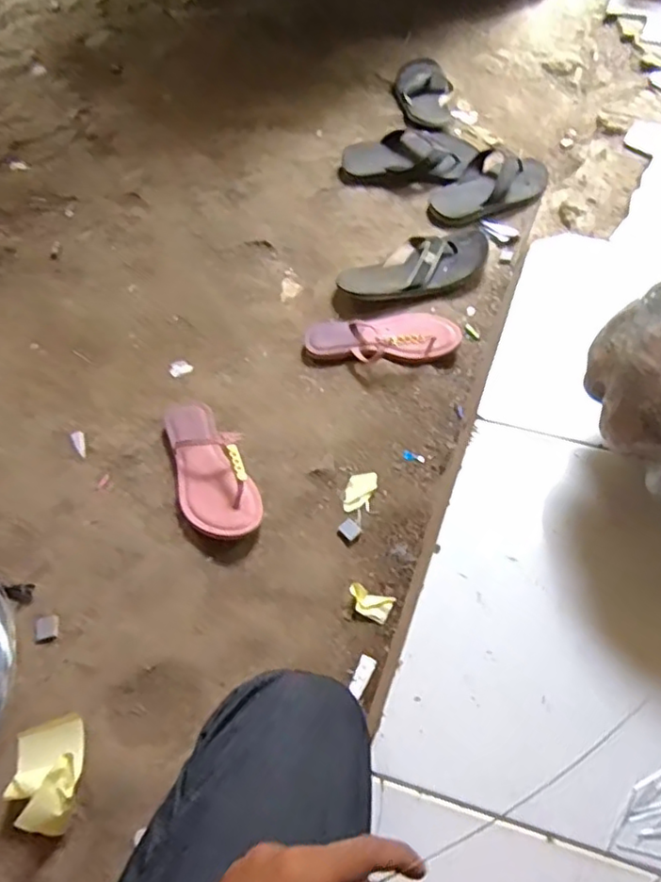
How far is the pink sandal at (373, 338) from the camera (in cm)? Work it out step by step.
Endpoints: (303, 338), (463, 338)
Real size ≈ 23.7 cm
Size in pixels = 463 − 303 = 160 px
Focal length ≈ 630 px
Distance = focal length × real size ÷ size in pixels = 630 × 23.7 ÷ 160 = 93.3 cm
